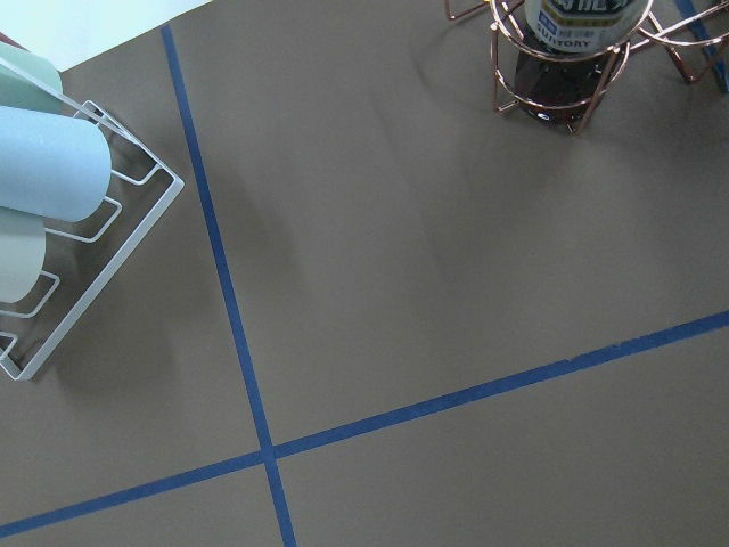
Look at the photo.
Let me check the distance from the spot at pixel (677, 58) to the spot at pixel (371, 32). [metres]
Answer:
The vector from the spot at pixel (677, 58) to the spot at pixel (371, 32) has a length of 0.229 m.
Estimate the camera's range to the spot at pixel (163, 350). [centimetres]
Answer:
The spot at pixel (163, 350) is at a depth of 43.8 cm.
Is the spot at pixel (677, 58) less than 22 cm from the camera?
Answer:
No
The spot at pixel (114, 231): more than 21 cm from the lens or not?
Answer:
Yes
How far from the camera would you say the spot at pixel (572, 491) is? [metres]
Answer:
From where the picture was taken, the spot at pixel (572, 491) is about 0.354 m away.
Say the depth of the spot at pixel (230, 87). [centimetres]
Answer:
The spot at pixel (230, 87) is at a depth of 46.0 cm.
